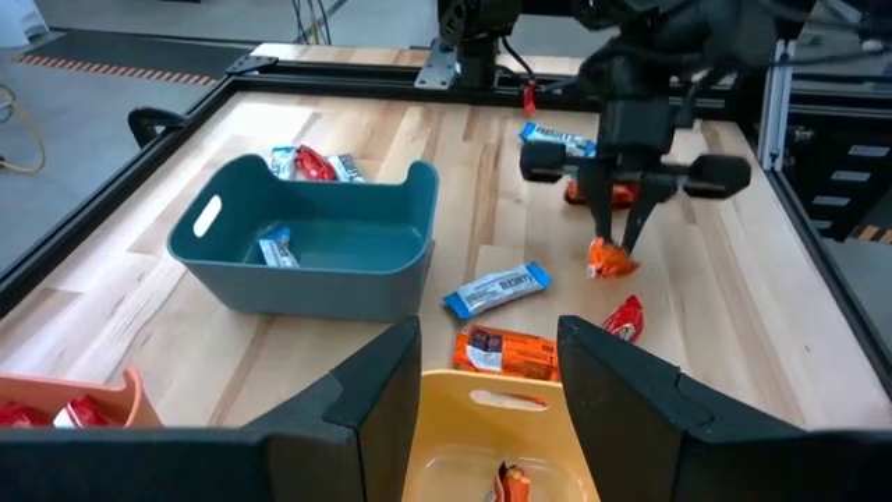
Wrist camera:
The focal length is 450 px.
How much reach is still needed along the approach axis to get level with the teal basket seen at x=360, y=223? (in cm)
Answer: 34.2 cm.
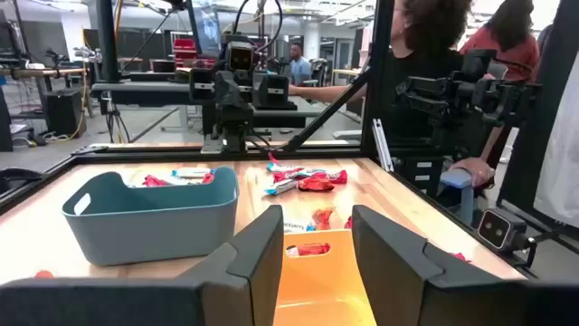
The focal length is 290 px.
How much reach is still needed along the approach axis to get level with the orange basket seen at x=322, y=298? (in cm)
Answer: 14.8 cm.
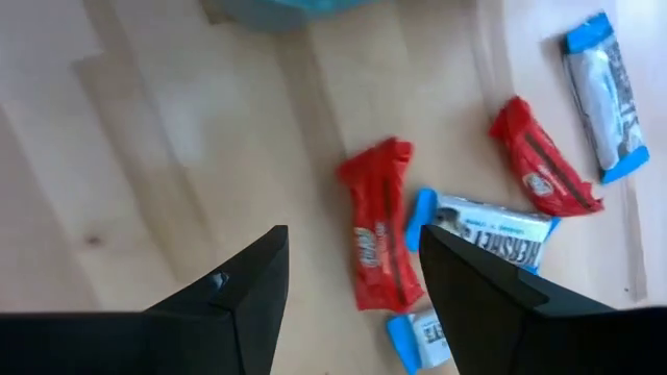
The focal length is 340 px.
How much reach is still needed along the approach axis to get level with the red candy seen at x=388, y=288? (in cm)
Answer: 3.8 cm.
